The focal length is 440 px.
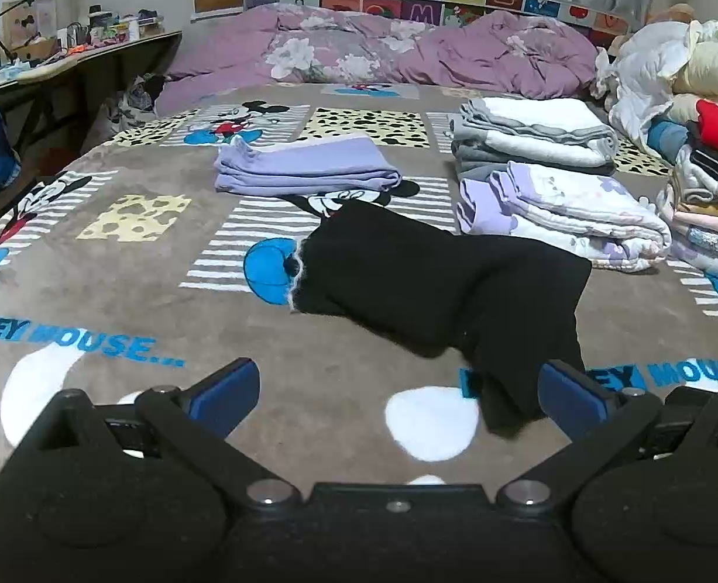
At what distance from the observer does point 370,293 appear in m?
0.367

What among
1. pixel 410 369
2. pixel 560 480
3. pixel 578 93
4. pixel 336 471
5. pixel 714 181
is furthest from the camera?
pixel 578 93

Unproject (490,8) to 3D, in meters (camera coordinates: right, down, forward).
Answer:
(0.515, -1.153, 1.441)

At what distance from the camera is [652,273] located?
17.91 inches

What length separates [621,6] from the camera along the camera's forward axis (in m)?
1.315

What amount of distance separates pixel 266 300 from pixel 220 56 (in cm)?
140.1

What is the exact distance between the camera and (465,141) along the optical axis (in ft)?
1.918

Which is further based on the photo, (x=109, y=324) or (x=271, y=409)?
(x=109, y=324)

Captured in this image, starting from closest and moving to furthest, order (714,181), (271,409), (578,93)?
(271,409) → (714,181) → (578,93)

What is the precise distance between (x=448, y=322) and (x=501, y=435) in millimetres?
98

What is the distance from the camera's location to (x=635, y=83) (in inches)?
37.70

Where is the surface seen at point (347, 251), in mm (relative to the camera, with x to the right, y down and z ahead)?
(-10, -36, 392)

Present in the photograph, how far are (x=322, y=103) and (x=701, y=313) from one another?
3.290 feet

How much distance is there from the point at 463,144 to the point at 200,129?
61.6 centimetres

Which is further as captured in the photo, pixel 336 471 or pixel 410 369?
pixel 410 369

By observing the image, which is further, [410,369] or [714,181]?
[714,181]

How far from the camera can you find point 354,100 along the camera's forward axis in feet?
3.638

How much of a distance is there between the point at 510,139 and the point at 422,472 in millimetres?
464

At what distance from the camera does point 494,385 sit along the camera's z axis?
1.043 ft

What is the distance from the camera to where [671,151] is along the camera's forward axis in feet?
2.665

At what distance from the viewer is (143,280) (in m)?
0.428

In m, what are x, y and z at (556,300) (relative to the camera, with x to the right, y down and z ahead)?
(0.144, 0.008, 0.295)

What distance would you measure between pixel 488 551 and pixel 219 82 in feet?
5.121
